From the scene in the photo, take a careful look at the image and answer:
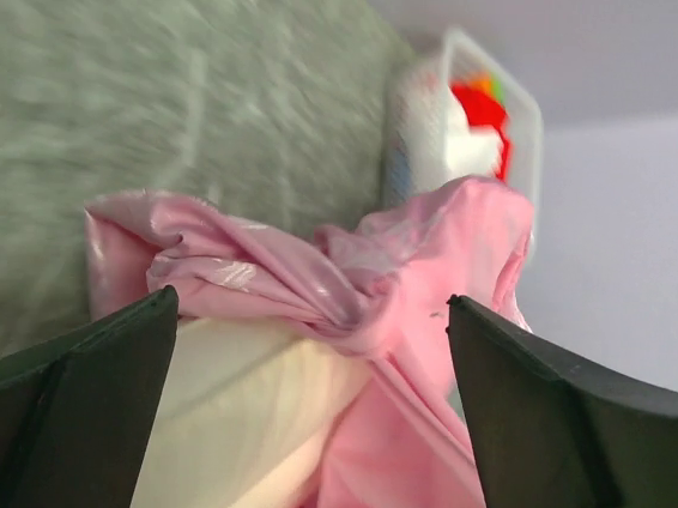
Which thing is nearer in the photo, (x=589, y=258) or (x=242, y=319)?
(x=242, y=319)

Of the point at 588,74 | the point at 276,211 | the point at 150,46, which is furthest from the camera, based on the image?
the point at 588,74

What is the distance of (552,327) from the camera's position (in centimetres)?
81.7

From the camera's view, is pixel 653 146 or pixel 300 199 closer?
pixel 300 199

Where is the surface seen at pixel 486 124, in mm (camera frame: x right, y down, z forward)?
(189, -166, 598)

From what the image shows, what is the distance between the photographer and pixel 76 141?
323 millimetres

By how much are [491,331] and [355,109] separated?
0.490 meters

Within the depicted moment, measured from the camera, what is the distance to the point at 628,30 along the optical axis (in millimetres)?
569

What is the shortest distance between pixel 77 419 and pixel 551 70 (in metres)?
0.752

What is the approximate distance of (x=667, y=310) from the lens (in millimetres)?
719

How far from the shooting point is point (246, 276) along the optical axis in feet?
0.710

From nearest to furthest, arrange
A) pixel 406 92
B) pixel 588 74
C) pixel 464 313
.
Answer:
pixel 464 313
pixel 406 92
pixel 588 74

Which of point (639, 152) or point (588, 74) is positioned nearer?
point (588, 74)

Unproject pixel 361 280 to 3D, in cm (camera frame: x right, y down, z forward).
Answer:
(1.1, 1.3, 23.0)

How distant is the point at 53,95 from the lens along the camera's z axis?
0.310 meters

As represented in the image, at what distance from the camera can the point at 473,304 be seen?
13.3 cm

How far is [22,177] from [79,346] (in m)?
0.265

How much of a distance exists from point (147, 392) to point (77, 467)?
34 millimetres

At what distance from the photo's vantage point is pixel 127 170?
1.157ft

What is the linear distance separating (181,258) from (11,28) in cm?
20.9

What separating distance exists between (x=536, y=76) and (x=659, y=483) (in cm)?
75.0

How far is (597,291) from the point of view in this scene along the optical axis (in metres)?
0.783

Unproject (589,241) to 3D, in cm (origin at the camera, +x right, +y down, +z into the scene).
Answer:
(42.8, -2.1, 80.1)
